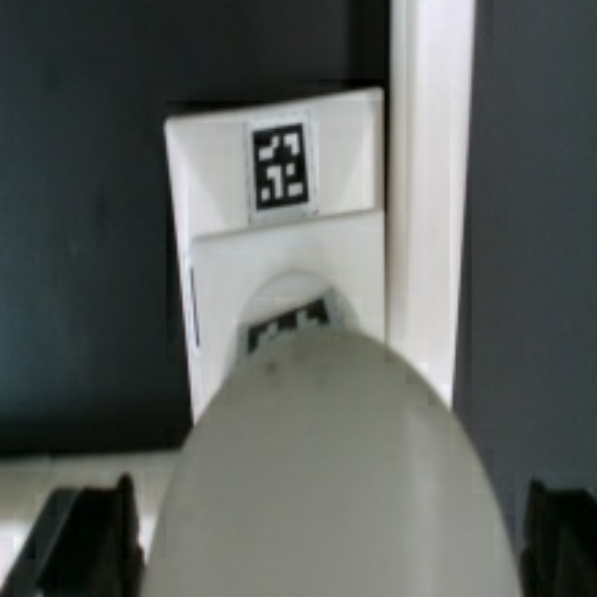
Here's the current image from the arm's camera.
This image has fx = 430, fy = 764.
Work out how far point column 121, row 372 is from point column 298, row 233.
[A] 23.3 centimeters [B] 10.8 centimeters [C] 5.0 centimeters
B
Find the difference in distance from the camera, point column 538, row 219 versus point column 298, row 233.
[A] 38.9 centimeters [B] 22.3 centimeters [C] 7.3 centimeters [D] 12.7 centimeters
C
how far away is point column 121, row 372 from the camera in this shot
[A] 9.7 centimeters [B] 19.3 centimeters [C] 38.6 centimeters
B
